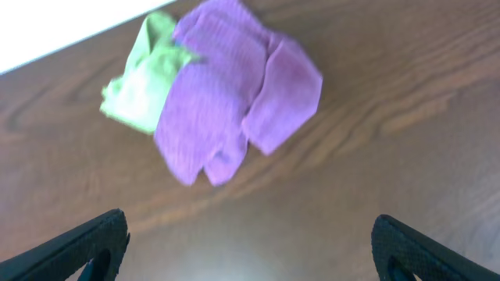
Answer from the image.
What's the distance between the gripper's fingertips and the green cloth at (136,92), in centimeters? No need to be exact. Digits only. 27
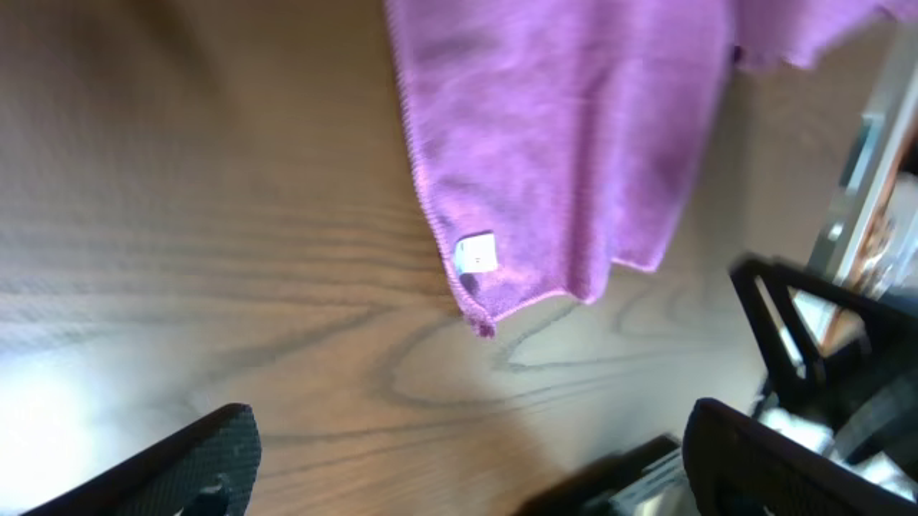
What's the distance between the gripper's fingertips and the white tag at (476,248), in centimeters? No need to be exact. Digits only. 17
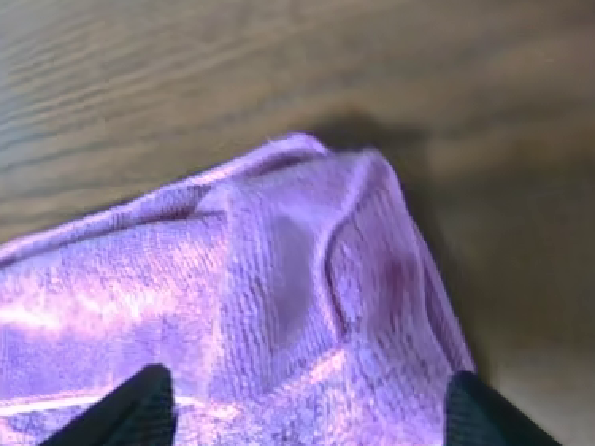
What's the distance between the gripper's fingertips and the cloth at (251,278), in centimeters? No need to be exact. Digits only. 6
